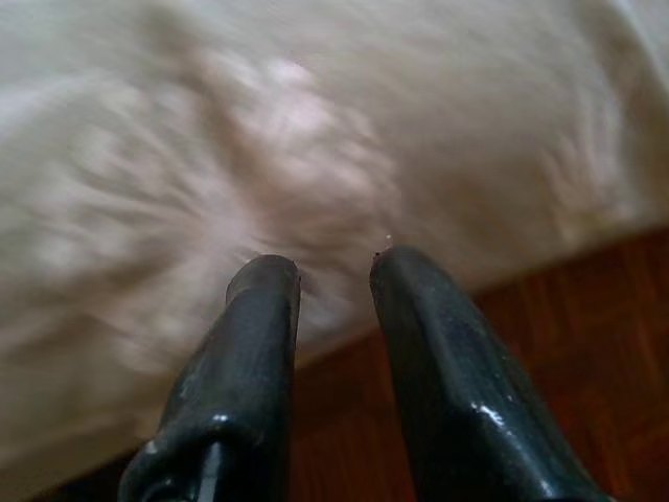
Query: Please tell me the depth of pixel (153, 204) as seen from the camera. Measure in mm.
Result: 99
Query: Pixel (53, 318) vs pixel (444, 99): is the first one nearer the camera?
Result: yep
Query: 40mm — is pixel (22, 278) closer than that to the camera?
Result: nope
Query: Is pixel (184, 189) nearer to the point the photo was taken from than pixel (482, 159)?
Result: yep
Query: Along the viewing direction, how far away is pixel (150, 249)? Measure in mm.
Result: 101
